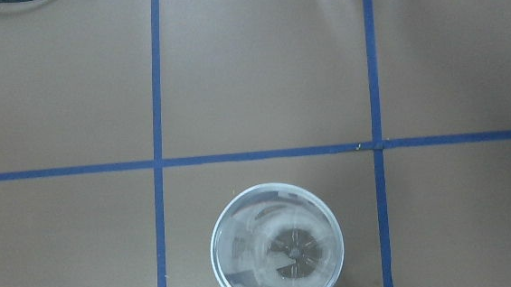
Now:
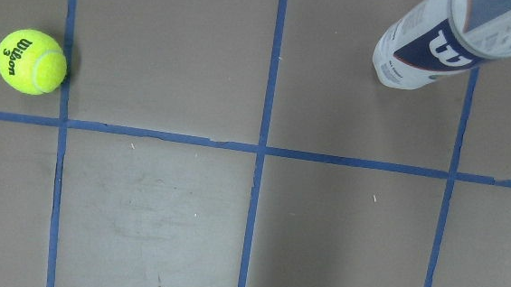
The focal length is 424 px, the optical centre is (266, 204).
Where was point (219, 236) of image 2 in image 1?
out of view
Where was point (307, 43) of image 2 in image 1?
[194, 257]
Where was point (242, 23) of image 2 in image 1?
[127, 250]
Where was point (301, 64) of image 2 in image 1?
[192, 280]
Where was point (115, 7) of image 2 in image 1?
[8, 261]
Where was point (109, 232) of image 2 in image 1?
out of view
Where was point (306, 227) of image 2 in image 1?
out of view
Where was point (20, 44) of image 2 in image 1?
out of view
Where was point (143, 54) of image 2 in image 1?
out of view
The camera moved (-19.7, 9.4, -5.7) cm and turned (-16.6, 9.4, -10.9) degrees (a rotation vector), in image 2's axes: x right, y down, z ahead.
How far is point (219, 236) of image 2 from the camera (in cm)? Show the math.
Match in image 1: out of view, so can't triangulate
Depth: about 53.0 cm
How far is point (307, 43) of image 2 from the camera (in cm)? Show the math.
Match in image 1: (194, 257)
Lens distortion: small
Corrected for the turn = (194, 257) rotated by (16.6, -9.4, 10.9) degrees = (121, 111)
Disparity in x = 121 - 307 = -186 px
Pixels from centre = 121 - 266 = -145 px
Depth = (focal length * move right - pixels from centre * move ahead) / disparity = (424 * (-19.7) - (-145) * (-5.7)) / (-186) = (-8352.8 - 826.5) / (-186) = -9179.3 / (-186) = 49.4 cm
